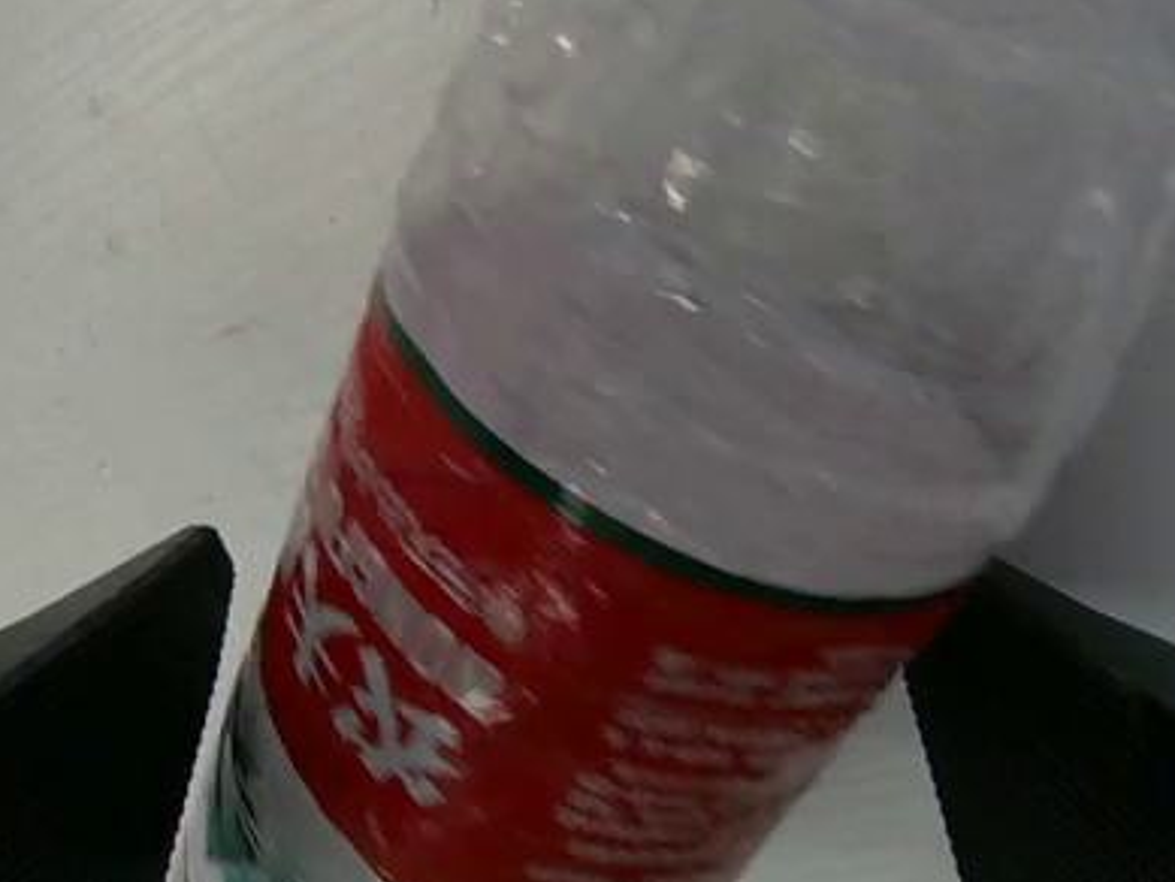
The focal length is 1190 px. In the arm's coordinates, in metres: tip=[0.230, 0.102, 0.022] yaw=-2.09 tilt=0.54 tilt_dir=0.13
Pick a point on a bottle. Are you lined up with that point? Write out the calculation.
Bottle: at (596, 641)
Where the gripper would land: (559, 533)
Error right in the image ≈ 0.020 m
Error up in the image ≈ 0.023 m (measured parallel to the ground, though from here the point appears below the landing spot)
Image right, in the arm's axes = (cos(yaw), sin(yaw)) = (cos(-2.09), sin(-2.09)) = (-0.496, -0.868)
Image up, in the arm's axes = (-sin(yaw), cos(yaw)) = (0.868, -0.496)
Move = error right × image right + error up × image up = 0.020 × (-0.496, -0.868) + 0.023 × (0.868, -0.496) = (0.010, -0.029) m
New position = tip + move = (0.230, 0.102) + (0.010, -0.029) = (0.240, 0.073) m
Distance to move = √(0.010² + (-0.029)²) = 0.031 m
Lined up (within 0.02 m)? 0.031 ≥ 0.02, so no
